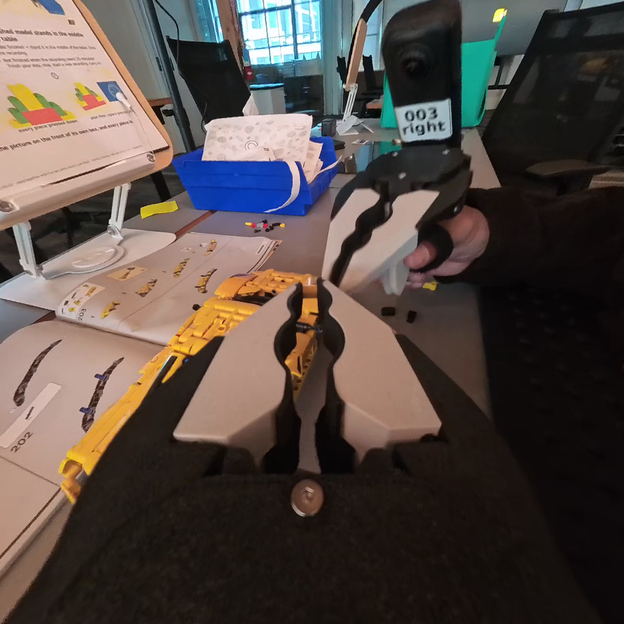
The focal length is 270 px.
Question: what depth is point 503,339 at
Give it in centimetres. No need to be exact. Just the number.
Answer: 25

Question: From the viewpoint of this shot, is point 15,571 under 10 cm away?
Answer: no

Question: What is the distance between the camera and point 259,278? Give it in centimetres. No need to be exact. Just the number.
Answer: 31

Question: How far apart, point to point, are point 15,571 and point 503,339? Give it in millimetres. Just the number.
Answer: 391

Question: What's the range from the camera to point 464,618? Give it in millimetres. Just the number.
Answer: 38

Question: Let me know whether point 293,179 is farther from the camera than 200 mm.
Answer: yes

